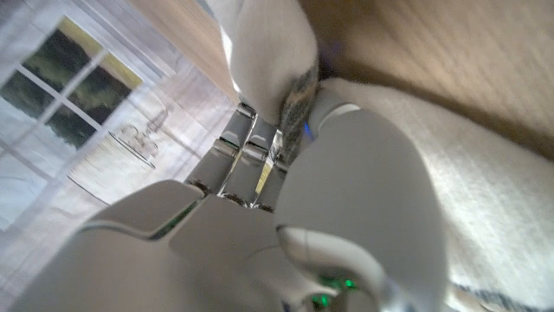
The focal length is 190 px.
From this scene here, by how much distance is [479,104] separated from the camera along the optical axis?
0.263 feet

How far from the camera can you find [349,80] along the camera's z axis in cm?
11.8

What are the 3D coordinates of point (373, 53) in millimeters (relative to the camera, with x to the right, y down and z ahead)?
(45, -49, 93)

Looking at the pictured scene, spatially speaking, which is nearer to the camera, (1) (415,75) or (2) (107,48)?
(1) (415,75)

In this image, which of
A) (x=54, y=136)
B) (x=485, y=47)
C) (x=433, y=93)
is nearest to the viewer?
(x=485, y=47)

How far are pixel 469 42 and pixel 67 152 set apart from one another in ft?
1.899

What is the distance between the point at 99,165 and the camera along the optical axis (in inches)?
15.32

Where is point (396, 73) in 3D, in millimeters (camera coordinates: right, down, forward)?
(57, -41, 95)

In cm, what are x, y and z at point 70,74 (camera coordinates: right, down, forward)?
(-41.6, -16.0, 38.2)

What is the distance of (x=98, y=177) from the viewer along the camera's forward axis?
38.9cm

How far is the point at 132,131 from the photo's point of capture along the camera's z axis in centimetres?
40.4

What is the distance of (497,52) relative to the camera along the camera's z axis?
0.065 metres

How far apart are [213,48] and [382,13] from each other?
0.237 metres

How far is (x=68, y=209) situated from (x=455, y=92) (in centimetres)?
58.6

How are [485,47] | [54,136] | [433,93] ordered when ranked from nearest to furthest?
[485,47]
[433,93]
[54,136]

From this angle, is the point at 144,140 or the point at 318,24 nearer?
the point at 318,24

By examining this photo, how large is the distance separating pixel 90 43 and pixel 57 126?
0.166m

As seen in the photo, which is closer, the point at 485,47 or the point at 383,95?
the point at 485,47

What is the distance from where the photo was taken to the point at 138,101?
408mm

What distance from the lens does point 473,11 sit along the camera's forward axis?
6.1 cm

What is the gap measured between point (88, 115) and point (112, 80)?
8.2 cm

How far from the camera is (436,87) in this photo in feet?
0.286

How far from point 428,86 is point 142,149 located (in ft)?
1.578
